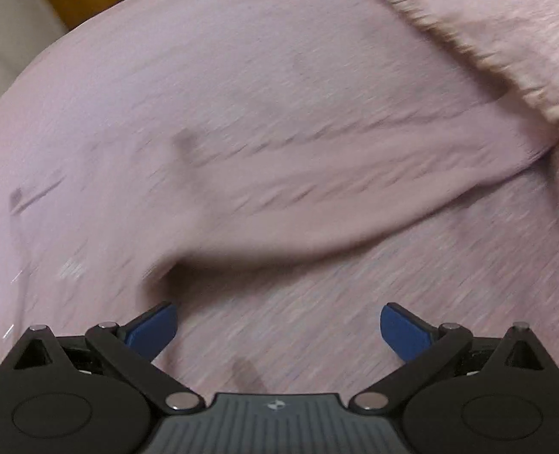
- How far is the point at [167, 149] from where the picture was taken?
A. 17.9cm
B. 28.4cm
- B. 28.4cm
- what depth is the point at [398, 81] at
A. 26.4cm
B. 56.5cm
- A. 26.4cm
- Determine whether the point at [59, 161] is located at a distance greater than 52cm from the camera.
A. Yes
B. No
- B. No
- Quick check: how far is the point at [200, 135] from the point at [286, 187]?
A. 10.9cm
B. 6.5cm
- A. 10.9cm
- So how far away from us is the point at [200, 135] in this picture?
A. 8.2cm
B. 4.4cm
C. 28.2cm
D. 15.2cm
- C. 28.2cm
